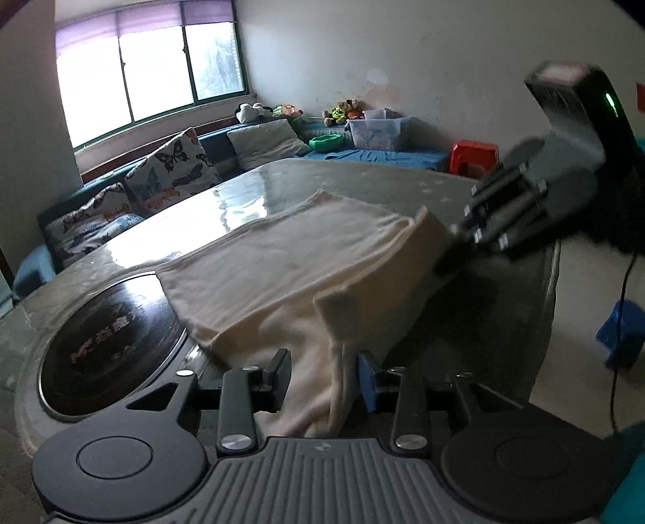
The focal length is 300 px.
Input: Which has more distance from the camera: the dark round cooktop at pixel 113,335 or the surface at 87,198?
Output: surface at 87,198
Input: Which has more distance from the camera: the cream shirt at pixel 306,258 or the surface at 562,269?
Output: surface at 562,269
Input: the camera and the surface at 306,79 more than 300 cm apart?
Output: no
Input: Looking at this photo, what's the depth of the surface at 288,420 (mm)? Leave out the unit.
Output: 151
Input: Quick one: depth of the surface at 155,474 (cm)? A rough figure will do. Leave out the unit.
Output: 4
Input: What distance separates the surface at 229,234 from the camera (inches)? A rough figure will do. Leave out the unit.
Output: 15
